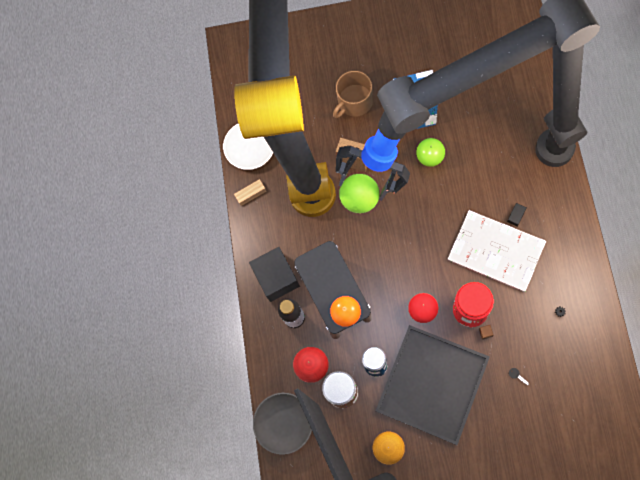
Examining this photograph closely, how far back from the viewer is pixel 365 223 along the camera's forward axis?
2.020 m

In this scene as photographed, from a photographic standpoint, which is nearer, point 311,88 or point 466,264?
point 466,264

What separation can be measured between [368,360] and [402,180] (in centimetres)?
41.5

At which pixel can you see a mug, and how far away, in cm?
[353, 94], 211.3 cm

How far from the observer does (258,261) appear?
6.406 feet

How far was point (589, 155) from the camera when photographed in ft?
9.300

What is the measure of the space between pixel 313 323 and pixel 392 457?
1.201 feet

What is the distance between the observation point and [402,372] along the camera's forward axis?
1909mm

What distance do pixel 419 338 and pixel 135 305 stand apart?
1.273 m

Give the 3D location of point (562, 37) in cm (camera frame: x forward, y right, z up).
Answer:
(134.1, 39.7, 33.1)

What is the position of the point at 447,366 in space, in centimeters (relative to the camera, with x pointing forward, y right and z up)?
(190.3, 29.6, -29.4)

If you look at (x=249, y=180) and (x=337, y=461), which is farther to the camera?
(x=249, y=180)

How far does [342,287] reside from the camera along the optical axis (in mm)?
1864

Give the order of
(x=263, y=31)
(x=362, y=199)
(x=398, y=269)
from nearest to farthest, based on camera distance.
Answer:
(x=263, y=31) → (x=362, y=199) → (x=398, y=269)

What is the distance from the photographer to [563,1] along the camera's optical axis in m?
1.338

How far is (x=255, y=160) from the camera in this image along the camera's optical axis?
6.856 ft

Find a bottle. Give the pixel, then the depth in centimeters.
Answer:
(291,313), 185.4 centimeters

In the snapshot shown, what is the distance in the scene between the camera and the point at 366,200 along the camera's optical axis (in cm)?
168.4

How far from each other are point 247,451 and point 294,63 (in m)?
1.278
